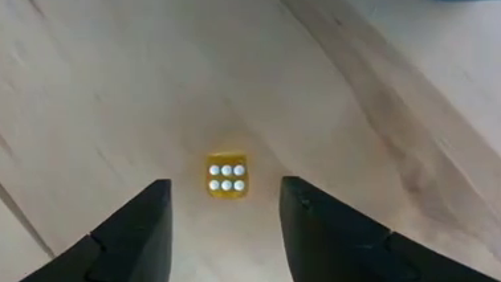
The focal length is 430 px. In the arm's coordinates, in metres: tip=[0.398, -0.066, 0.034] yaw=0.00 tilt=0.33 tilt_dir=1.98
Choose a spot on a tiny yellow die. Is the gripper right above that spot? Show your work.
Tiny yellow die: at (227, 174)
Spot straight below the gripper: (240, 182)
Offset right in the image ~ -0.004 m
Offset up in the image ~ 0.003 m
Image right, in the arm's axes = (cos(yaw), sin(yaw)) = (cos(0.00), sin(0.00)) = (1.000, 0.000)
Image up, in the arm's axes = (-sin(yaw), cos(yaw)) = (0.000, 1.000)
Move = offset right * image right + offset up * image up = -0.004 * (1.000, 0.000) + 0.003 * (0.000, 1.000) = (-0.004, 0.003) m
Goal = tip + move = (0.398, -0.066) + (-0.004, 0.003) = (0.394, -0.063) m
Length of the move = sqrt((-0.004)**2 + 0.003**2) = 0.005 m
Lined up (within 0.02 m)? 0.005 < 0.02, so yes
